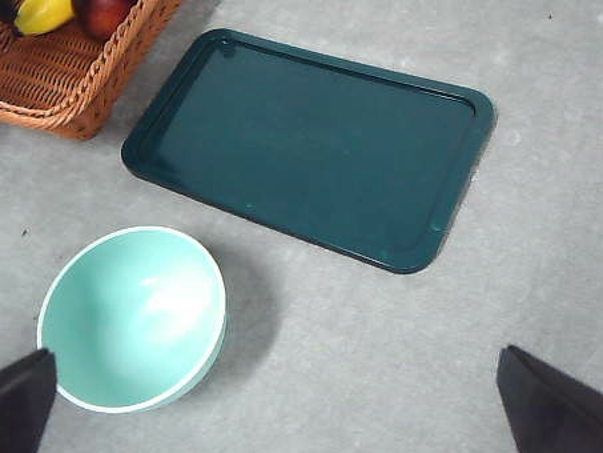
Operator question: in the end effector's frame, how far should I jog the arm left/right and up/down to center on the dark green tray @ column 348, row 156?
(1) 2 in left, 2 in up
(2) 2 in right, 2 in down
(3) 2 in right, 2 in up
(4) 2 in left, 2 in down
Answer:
(2)
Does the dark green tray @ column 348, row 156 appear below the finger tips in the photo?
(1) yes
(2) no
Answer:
(2)
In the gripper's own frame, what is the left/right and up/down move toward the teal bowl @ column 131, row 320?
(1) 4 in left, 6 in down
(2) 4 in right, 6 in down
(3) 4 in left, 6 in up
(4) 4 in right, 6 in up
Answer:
(1)
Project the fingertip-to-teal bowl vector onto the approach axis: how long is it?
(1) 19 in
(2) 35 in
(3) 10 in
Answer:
(3)
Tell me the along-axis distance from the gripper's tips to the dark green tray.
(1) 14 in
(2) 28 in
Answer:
(1)
